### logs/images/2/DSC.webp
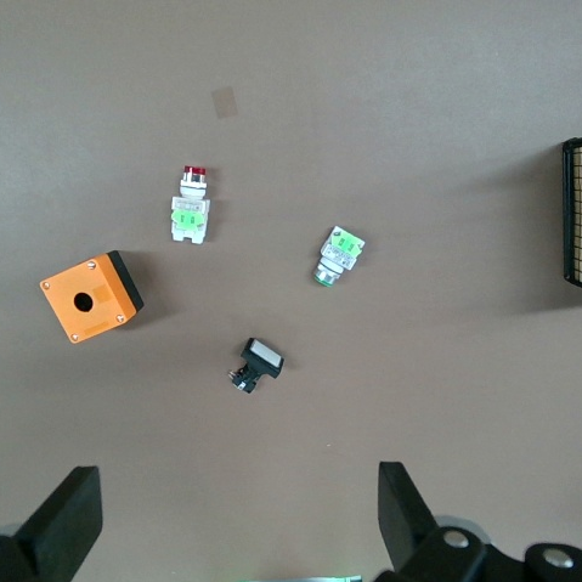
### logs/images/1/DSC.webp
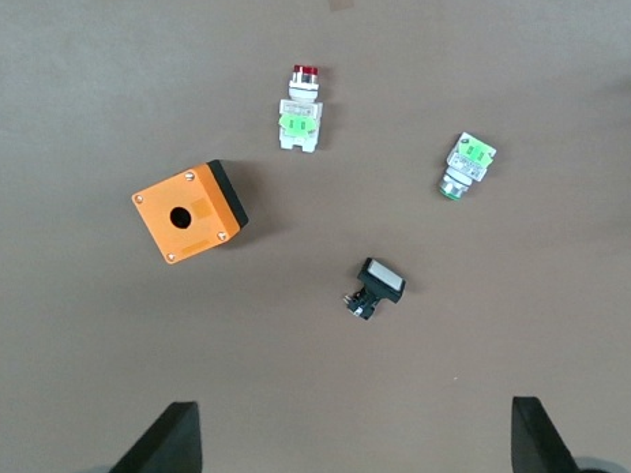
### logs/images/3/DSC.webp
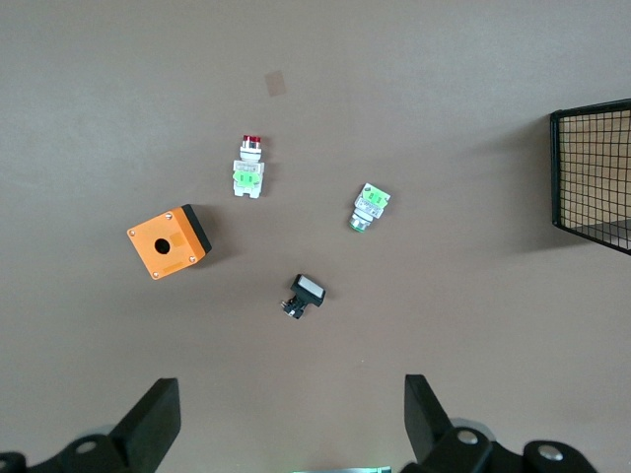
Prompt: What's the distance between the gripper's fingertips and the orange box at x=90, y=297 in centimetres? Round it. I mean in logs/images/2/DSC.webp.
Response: About 40 cm from the orange box at x=90, y=297.

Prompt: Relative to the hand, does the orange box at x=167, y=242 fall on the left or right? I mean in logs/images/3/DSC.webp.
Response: From what I can see, left.

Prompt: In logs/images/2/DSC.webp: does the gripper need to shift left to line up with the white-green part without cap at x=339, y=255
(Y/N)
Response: N

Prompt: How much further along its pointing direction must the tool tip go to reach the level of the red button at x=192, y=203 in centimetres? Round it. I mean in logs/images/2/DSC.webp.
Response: Approximately 36 cm.

